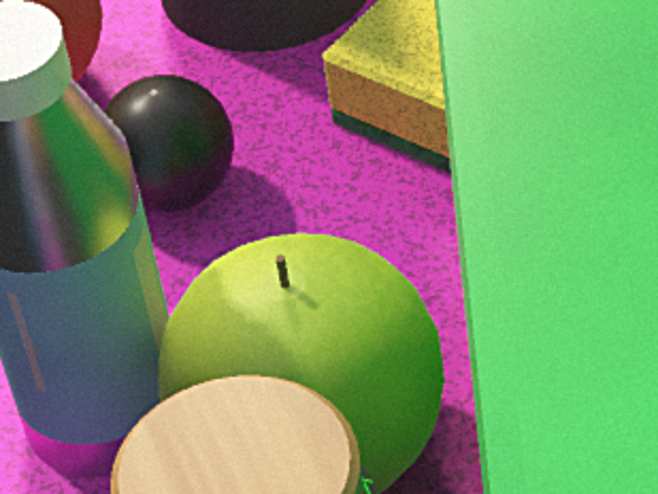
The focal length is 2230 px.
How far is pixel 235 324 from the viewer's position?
576mm

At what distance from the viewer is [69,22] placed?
28.15 inches

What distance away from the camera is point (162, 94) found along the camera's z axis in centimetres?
68.1

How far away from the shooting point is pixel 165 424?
0.504 metres

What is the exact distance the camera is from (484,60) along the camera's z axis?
297 millimetres

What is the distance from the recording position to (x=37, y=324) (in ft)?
1.933

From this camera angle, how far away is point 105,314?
0.591m

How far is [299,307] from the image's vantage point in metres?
0.575

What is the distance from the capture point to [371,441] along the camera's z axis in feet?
1.890
